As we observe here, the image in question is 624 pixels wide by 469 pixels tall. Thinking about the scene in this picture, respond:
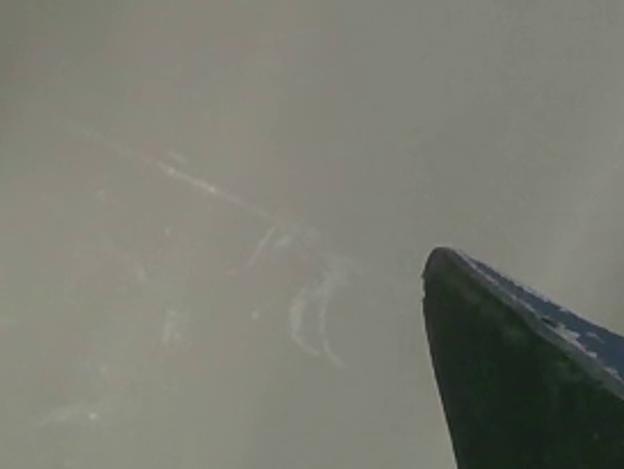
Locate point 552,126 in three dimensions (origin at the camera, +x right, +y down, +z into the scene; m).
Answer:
(0.108, -0.050, 0.425)

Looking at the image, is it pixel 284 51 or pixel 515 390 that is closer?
pixel 515 390

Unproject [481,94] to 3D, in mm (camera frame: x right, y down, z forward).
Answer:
(75, -63, 413)

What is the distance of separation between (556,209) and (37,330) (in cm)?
24.3

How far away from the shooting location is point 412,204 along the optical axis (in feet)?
1.364

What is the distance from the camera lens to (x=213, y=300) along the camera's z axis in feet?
1.319

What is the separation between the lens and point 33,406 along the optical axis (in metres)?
0.392

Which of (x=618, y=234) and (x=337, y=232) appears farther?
(x=618, y=234)

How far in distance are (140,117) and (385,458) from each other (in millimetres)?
197

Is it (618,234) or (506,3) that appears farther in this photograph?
(618,234)

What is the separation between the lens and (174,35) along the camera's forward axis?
372 millimetres

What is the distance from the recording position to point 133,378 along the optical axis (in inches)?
15.78

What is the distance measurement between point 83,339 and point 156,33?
13.8 centimetres

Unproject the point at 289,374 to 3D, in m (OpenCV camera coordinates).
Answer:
(-0.012, 0.063, 0.419)

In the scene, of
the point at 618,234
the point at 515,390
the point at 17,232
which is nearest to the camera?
the point at 515,390

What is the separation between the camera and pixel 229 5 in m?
0.375

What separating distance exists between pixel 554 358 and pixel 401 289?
1.041 feet

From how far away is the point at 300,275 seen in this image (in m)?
0.410

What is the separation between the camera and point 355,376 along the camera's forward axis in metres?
0.427

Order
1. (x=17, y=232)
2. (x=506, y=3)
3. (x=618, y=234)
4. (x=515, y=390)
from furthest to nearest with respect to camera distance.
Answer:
(x=618, y=234) > (x=506, y=3) > (x=17, y=232) > (x=515, y=390)

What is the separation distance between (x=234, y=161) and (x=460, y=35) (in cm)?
11.5

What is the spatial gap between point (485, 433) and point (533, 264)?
0.319 metres

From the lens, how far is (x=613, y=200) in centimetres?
44.1
